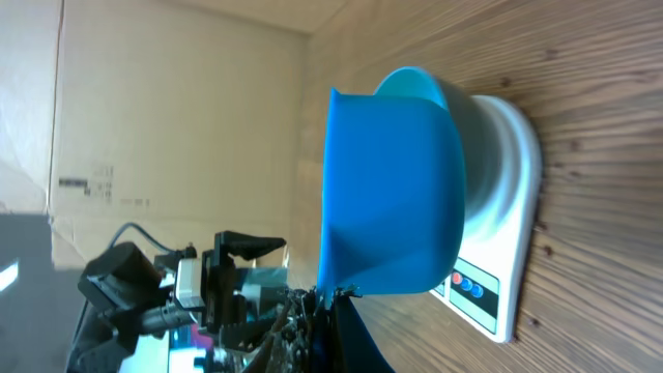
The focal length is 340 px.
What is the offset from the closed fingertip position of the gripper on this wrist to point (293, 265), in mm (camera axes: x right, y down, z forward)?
(-109, 219, 958)

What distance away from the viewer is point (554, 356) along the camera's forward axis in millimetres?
263

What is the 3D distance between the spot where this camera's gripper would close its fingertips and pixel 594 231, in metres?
0.24

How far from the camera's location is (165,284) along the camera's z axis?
41.5cm

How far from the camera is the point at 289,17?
90.3 centimetres

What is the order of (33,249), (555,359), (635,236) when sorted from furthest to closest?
(33,249) → (555,359) → (635,236)

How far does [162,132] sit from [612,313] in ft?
3.34

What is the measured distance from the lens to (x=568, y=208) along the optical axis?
0.26 meters

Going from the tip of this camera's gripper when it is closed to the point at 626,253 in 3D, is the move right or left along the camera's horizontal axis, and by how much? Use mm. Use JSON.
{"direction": "right", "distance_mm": 199}

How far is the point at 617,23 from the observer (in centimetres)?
23.5

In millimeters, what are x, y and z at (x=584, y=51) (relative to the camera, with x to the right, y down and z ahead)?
(196, -102, 255)

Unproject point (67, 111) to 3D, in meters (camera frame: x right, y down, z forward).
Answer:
(-0.685, -0.193, 0.873)

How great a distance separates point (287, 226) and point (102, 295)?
0.77 metres

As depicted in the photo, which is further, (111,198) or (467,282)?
(111,198)

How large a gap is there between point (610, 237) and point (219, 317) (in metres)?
0.38

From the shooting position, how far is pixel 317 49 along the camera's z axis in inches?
37.88

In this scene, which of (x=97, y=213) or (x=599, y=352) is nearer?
(x=599, y=352)

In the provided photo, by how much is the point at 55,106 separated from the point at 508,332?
1090mm

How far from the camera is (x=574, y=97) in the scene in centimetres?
26.0

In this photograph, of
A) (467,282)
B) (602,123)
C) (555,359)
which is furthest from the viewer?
(467,282)

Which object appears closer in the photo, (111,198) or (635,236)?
(635,236)

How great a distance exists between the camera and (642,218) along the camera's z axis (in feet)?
0.70

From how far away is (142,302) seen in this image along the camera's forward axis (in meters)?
0.40

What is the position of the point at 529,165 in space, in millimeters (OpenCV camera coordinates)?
(164, -16, 272)

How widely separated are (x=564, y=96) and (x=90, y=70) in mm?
1039

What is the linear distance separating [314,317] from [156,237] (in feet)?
3.54

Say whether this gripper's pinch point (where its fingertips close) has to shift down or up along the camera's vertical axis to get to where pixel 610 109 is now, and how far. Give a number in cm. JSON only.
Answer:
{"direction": "up", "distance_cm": 8.8}
